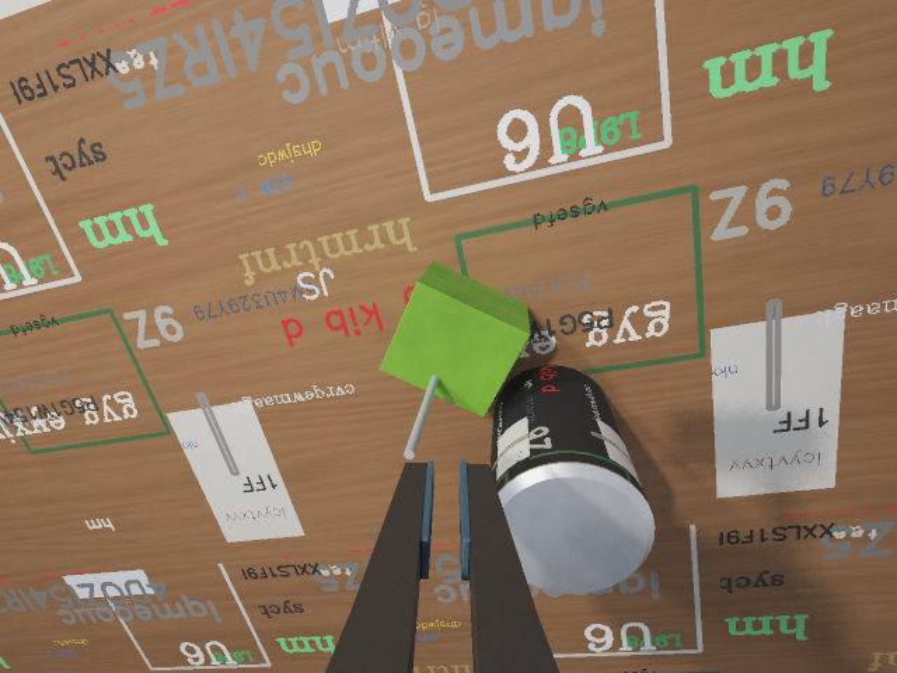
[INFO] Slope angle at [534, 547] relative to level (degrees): 0
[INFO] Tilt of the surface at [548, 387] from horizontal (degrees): 90
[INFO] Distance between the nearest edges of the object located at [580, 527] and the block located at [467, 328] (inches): 0.4
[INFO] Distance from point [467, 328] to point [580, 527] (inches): 4.2
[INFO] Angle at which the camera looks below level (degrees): 68
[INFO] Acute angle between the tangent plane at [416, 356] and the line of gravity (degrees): 90
